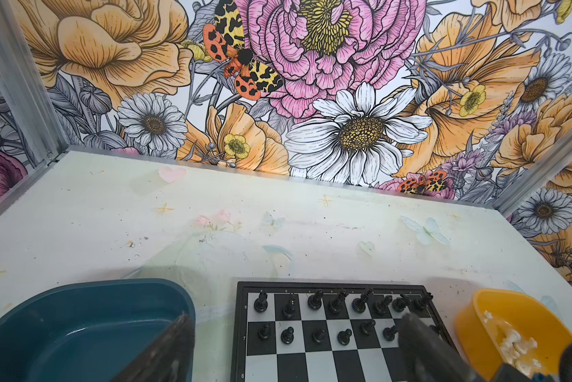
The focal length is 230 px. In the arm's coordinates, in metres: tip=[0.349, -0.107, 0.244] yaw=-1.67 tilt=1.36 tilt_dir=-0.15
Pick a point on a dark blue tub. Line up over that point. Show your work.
Dark blue tub: at (67, 320)
Where the gripper would land: below the picture
Gap right in the picture ≈ -0.199 m
Gap up in the picture ≈ 0.075 m
Picture right, in the arm's axes = (cos(yaw), sin(yaw)) = (cos(-1.67), sin(-1.67)) = (-0.099, -0.995)
Picture up, in the arm's axes = (-sin(yaw), cos(yaw)) = (0.995, -0.099)
Move = gap right × picture right + gap up × picture up = -0.199 × (-0.099, -0.995) + 0.075 × (0.995, -0.099) = (0.094, 0.191) m
New position = tip + move = (0.349, -0.107) + (0.094, 0.191) = (0.443, 0.084) m
Length of the move = √(0.094² + 0.191²) = 0.213 m
Lined up to begin with (within 0.02 m)? 0.213 ≥ 0.02, so no
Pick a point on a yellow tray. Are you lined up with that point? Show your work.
Yellow tray: at (482, 320)
Where the gripper would land: below the picture
Gap right in the picture ≈ 0.308 m
Gap up in the picture ≈ 0.105 m
Picture right, in the arm's axes = (cos(yaw), sin(yaw)) = (cos(-1.67), sin(-1.67)) = (-0.099, -0.995)
Picture up, in the arm's axes = (-sin(yaw), cos(yaw)) = (0.995, -0.099)
Move = gap right × picture right + gap up × picture up = 0.308 × (-0.099, -0.995) + 0.105 × (0.995, -0.099) = (0.074, -0.317) m
New position = tip + move = (0.349, -0.107) + (0.074, -0.317) = (0.423, -0.424) m
Length of the move = √(0.074² + (-0.317)²) = 0.326 m
Lined up (within 0.02 m)? 0.326 ≥ 0.02, so no
